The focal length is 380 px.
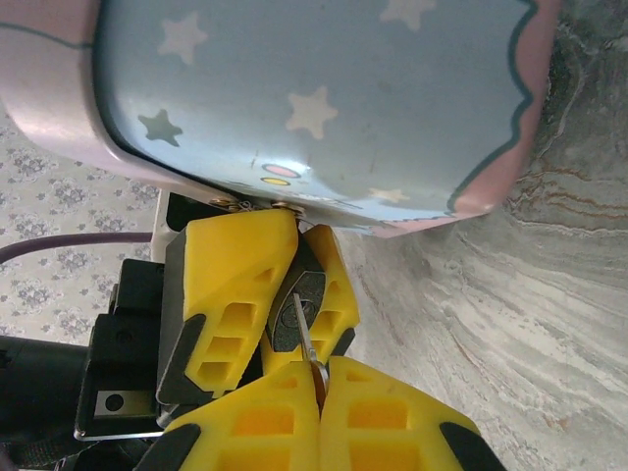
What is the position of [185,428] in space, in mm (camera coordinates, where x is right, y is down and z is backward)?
(-21, 32, -63)

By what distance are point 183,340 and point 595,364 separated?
0.127 metres

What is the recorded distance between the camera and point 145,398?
145mm

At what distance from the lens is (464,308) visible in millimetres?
193

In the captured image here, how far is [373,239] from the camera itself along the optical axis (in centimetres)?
33.0

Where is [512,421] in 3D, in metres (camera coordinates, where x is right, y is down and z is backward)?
(0.083, 0.078, -0.160)

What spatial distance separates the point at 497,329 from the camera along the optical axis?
16.7 centimetres

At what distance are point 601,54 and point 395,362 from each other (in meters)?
0.237

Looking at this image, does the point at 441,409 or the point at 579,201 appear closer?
the point at 441,409

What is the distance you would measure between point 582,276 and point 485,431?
100 millimetres

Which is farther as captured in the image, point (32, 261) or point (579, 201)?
point (32, 261)

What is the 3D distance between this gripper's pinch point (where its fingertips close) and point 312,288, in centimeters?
2.9

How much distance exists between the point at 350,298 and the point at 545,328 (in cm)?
7.5

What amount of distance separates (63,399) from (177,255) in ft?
0.383

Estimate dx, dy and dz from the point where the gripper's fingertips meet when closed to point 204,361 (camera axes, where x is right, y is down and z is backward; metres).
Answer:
(-0.035, 0.003, -0.025)

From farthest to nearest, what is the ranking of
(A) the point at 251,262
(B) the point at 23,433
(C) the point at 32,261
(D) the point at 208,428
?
(C) the point at 32,261
(B) the point at 23,433
(A) the point at 251,262
(D) the point at 208,428

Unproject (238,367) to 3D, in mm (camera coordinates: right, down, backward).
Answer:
(-25, 43, -125)

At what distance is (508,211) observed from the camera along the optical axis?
0.506 ft

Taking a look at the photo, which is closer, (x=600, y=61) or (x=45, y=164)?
(x=600, y=61)

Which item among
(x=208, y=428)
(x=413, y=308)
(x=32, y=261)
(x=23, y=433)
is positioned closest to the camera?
(x=208, y=428)

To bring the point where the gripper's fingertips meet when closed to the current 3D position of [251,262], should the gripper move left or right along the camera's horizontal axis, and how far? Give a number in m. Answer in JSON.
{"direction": "left", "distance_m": 0.019}

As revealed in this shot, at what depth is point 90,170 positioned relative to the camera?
69.1 centimetres

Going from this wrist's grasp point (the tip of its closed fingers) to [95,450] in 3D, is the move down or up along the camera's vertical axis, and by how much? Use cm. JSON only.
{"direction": "down", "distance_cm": 8.7}

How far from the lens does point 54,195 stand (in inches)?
26.71

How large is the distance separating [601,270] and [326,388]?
95 millimetres

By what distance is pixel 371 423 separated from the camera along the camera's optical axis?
2.85 inches

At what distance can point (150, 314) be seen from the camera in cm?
15.9
